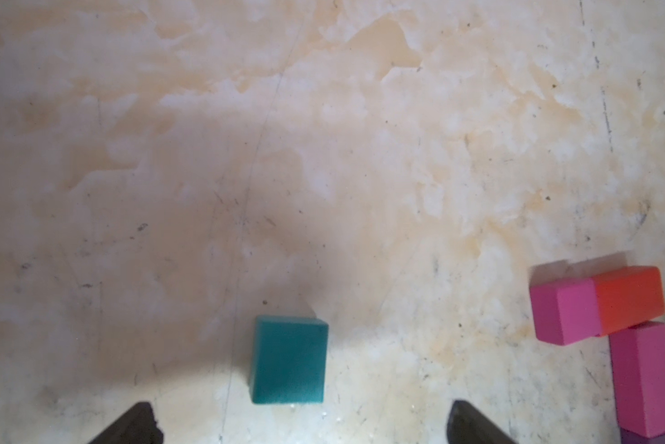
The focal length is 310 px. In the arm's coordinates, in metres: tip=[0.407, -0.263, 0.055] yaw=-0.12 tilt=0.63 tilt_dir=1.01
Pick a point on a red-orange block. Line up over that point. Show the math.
Red-orange block: at (631, 301)
Spot straight below the gripper: (278, 388)
Offset right in the picture: about 0.214 m
Offset up in the picture: about 0.025 m
Picture right, in the arm's axes = (cos(yaw), sin(yaw)) = (cos(-0.12), sin(-0.12)) = (0.993, -0.120)
Picture up, in the arm's axes = (-sin(yaw), cos(yaw)) = (0.120, 0.993)
Move = offset right * picture right + offset up * picture up = 0.214 * (0.993, -0.120) + 0.025 * (0.120, 0.993) = (0.216, -0.001) m
Target = tip + move = (0.407, -0.263) + (0.216, -0.001) = (0.623, -0.264) m
Length of the move = sqrt(0.216^2 + (-0.001)^2) = 0.216 m
Already lined up (within 0.02 m)? 0.216 >= 0.02, so no
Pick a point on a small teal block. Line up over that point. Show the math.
Small teal block: at (290, 351)
Spot straight below the gripper: (278, 388)
Offset right in the picture: about 0.004 m
Offset up in the picture: about 0.014 m
Picture right, in the arm's axes = (cos(yaw), sin(yaw)) = (cos(-0.12), sin(-0.12)) = (0.993, -0.120)
Picture up, in the arm's axes = (-sin(yaw), cos(yaw)) = (0.120, 0.993)
Move = offset right * picture right + offset up * picture up = 0.004 * (0.993, -0.120) + 0.014 * (0.120, 0.993) = (0.006, 0.013) m
Target = tip + move = (0.407, -0.263) + (0.006, 0.013) = (0.413, -0.250) m
Length of the move = sqrt(0.006^2 + 0.013^2) = 0.014 m
Already lined up (within 0.02 m)? 0.014 < 0.02, so yes
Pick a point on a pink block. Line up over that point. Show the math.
Pink block: at (640, 345)
Spot straight below the gripper: (278, 388)
Offset right in the picture: about 0.224 m
Offset up in the picture: about 0.000 m
Picture right, in the arm's axes = (cos(yaw), sin(yaw)) = (cos(-0.12), sin(-0.12)) = (0.993, -0.120)
Picture up, in the arm's axes = (-sin(yaw), cos(yaw)) = (0.120, 0.993)
Move = offset right * picture right + offset up * picture up = 0.224 * (0.993, -0.120) + 0.000 * (0.120, 0.993) = (0.222, -0.027) m
Target = tip + move = (0.407, -0.263) + (0.222, -0.027) = (0.629, -0.290) m
Length of the move = sqrt(0.222^2 + (-0.027)^2) = 0.224 m
Already lined up (within 0.02 m)? 0.224 >= 0.02, so no
